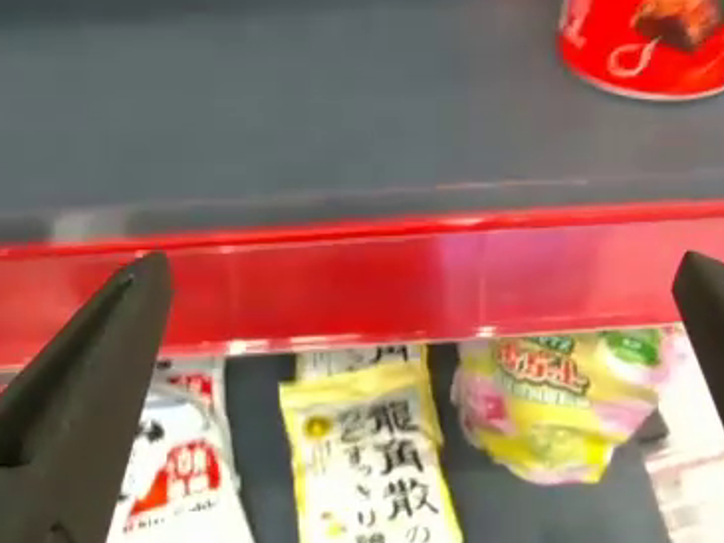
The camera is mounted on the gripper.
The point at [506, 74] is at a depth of 0.218 m.
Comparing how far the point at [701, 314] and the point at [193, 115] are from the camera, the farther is the point at [193, 115].
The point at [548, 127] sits 0.200 m from the camera.
